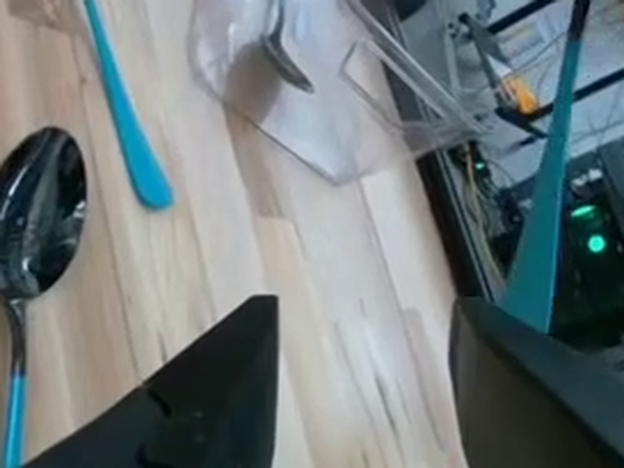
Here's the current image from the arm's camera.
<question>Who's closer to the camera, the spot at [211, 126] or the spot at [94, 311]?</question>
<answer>The nearer one is the spot at [94, 311].</answer>
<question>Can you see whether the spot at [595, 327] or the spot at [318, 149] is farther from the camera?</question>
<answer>Farther: the spot at [595, 327]</answer>
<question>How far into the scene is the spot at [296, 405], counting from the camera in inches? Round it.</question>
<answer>15 in, roughly.</answer>
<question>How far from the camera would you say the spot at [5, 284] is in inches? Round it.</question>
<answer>Around 10 in.</answer>
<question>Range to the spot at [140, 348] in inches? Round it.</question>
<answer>That's 12 in.</answer>
